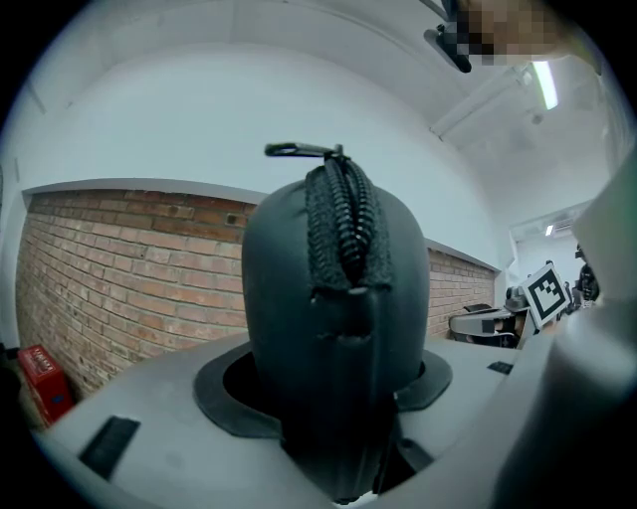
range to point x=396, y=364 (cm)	7
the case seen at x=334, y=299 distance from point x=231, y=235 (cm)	55
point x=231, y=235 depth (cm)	50
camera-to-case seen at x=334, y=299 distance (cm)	7
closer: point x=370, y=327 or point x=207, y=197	point x=370, y=327
